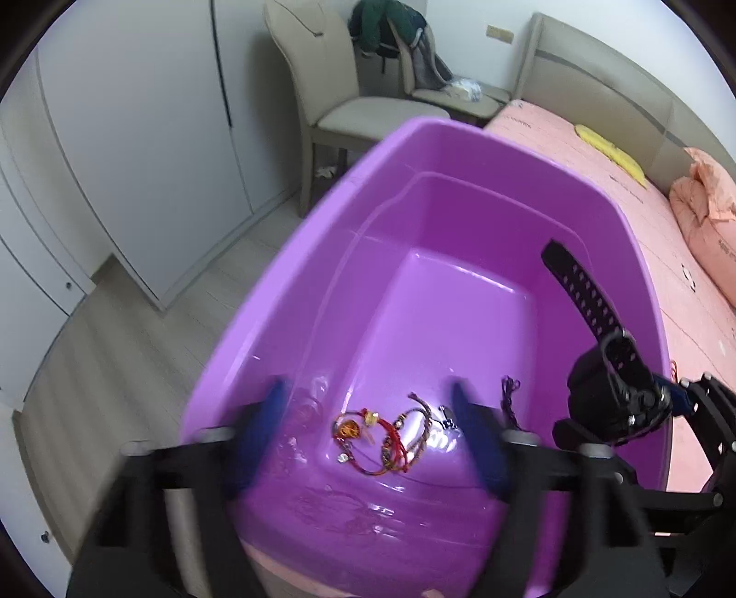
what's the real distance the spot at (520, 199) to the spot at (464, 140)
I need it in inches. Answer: Around 3.6in
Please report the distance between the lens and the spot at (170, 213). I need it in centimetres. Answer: Around 70.7cm
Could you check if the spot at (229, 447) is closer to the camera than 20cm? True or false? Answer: True
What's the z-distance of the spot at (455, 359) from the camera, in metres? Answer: Around 0.305m
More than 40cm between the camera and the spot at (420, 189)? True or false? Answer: False
